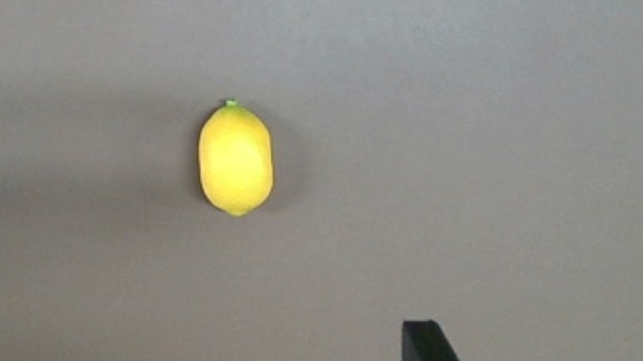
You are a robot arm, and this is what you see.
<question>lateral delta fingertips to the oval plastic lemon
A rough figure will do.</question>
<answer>6mm to the right</answer>
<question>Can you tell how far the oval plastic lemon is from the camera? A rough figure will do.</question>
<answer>545mm</answer>
